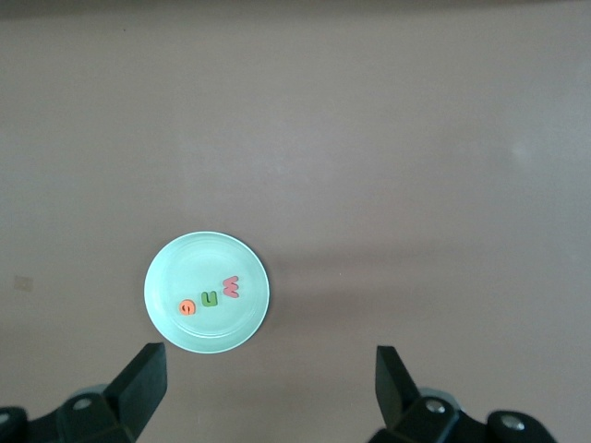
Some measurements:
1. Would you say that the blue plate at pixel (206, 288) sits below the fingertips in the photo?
no
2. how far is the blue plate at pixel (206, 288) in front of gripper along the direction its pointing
41.7 cm
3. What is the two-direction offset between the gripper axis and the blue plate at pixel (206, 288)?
13.6 cm left, then 9.7 cm down
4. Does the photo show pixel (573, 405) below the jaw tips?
yes
